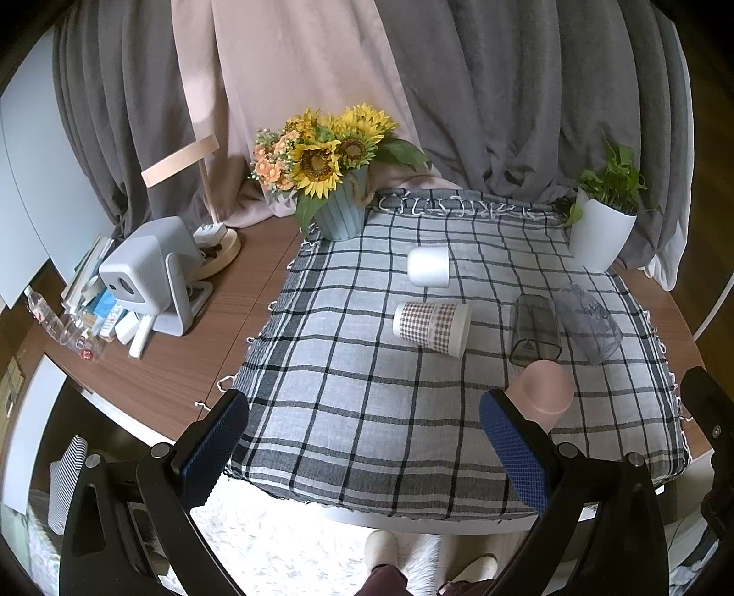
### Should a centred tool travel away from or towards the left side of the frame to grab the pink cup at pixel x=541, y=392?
away from

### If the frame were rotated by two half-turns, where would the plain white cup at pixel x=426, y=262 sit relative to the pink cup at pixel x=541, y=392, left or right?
left

